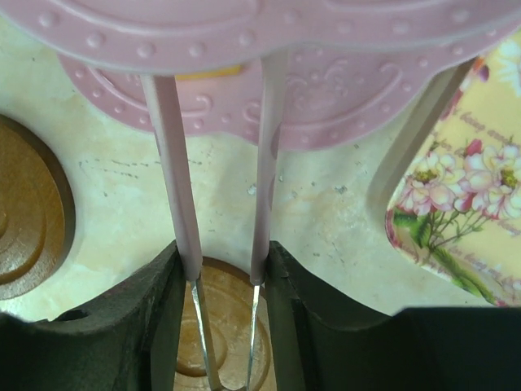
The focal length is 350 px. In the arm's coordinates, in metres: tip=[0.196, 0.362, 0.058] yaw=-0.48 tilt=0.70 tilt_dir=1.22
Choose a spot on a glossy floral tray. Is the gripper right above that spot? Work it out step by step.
Glossy floral tray: at (484, 223)
Spot straight below the gripper: (237, 221)
Error right in the image ≈ 0.126 m
Error up in the image ≈ 0.003 m
Image right, in the arm's axes = (cos(yaw), sin(yaw)) = (cos(-0.48), sin(-0.48)) = (0.887, -0.462)
Image up, in the arm's axes = (-sin(yaw), cos(yaw)) = (0.462, 0.887)
Move = error right · image right + error up · image up = 0.126 · (0.887, -0.462) + 0.003 · (0.462, 0.887) = (0.113, -0.056) m
Target = tip + move = (0.196, 0.362) + (0.113, -0.056) = (0.309, 0.306) m
Length of the move = √(0.113² + (-0.056)²) = 0.126 m
Lined up (within 0.02 m)? 0.126 ≥ 0.02, so no
